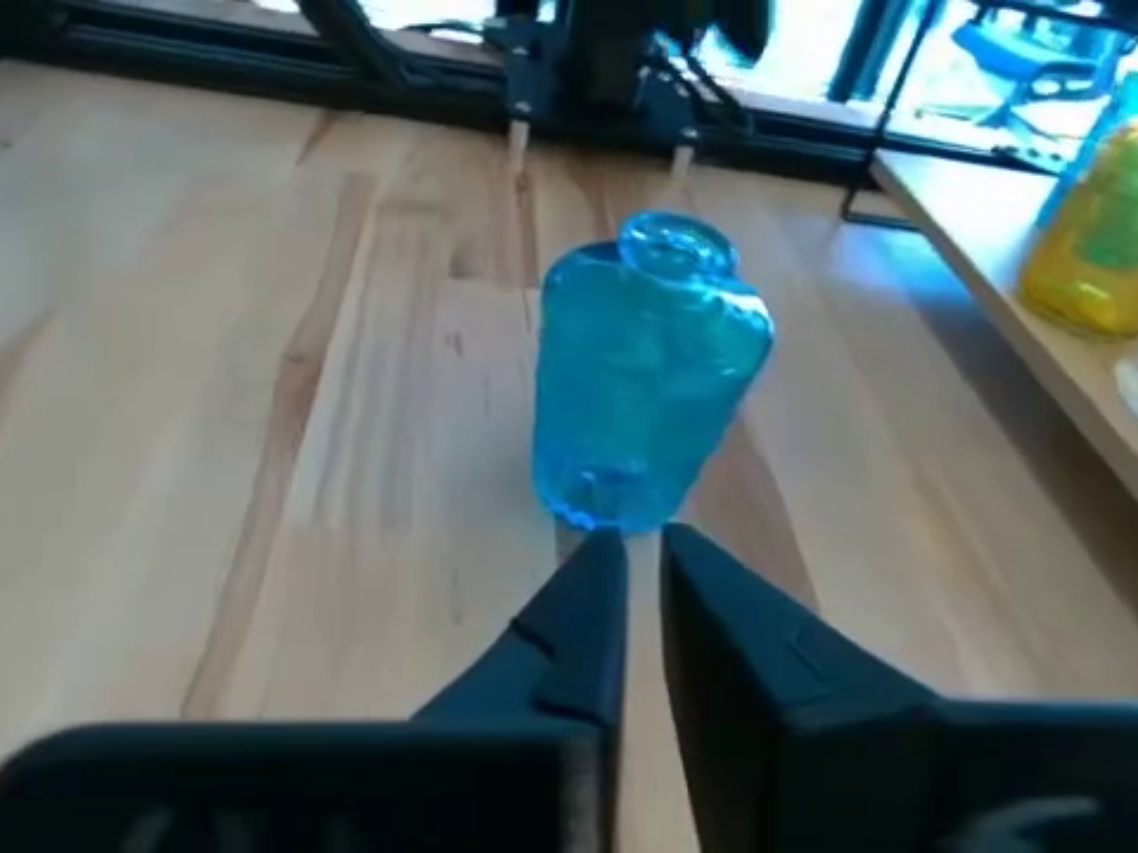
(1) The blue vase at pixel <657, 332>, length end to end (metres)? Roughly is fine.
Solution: 0.10 m.
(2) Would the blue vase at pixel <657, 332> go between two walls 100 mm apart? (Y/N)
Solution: Y.
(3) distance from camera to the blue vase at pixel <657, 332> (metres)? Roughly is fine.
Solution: 0.21 m.
